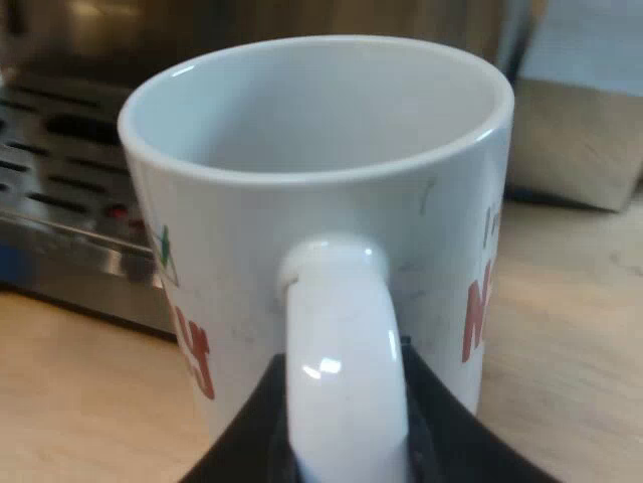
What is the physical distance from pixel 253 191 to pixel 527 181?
0.972ft

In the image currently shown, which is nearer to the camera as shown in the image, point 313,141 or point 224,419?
point 224,419

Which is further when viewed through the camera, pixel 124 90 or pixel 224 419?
pixel 124 90

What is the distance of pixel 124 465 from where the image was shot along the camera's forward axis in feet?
0.905

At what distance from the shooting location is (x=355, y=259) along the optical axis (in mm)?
105

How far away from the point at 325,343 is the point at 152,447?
0.726 ft

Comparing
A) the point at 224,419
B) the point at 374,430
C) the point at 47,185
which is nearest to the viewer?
the point at 374,430

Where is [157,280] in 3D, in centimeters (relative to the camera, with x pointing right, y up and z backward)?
(-7.9, -1.3, -28.0)

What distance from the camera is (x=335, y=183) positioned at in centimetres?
10.3

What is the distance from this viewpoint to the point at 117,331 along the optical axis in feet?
1.076

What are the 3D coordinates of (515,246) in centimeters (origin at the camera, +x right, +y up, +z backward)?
(10.7, 0.4, -35.7)

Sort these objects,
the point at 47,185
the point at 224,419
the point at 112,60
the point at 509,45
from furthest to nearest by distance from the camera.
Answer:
the point at 112,60 > the point at 47,185 > the point at 509,45 > the point at 224,419

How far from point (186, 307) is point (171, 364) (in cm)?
19.5

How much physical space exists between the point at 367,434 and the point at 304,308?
22 millimetres

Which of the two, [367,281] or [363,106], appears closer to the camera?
[367,281]

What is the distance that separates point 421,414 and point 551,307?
0.864 feet

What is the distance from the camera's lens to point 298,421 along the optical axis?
8.4 centimetres

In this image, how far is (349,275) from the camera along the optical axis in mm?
101

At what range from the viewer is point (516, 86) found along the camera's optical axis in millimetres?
330

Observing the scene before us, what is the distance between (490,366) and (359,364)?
0.758 feet

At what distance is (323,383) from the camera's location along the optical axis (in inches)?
3.36

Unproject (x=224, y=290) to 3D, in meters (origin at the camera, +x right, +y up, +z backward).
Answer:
(-0.020, -0.007, -0.116)

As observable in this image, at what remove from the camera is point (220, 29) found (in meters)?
0.318
